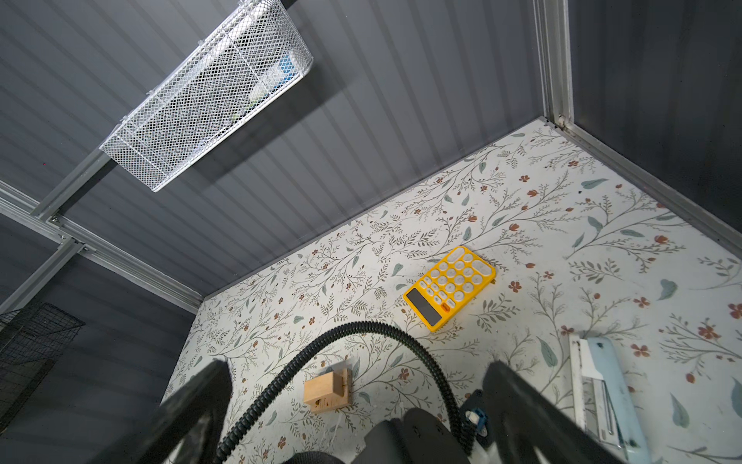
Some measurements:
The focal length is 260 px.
Prompt: Is the separation between the yellow calculator located at (449, 287) and the tool tip below 30 in? (yes/no)
Response: Yes

